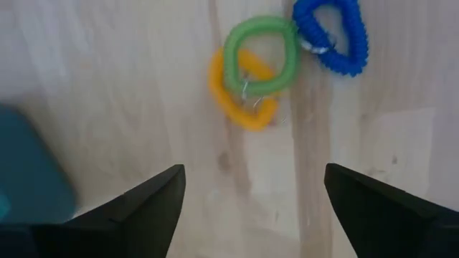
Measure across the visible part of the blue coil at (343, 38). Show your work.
Physical size ~ 3.6 cm
Endpoints: (303, 38), (367, 38)
Size in pixels = 367 - 303 = 64 px
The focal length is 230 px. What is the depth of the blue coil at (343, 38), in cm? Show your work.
Distance from the camera = focal length * physical size / size in pixels = 230 * 3.6 / 64 = 12.9 cm
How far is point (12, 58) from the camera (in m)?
0.163
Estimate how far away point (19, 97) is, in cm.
17.0
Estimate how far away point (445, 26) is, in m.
0.132
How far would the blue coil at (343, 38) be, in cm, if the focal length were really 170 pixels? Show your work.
Distance from the camera = focal length * physical size / size in pixels = 170 * 3.6 / 64 = 9.6 cm
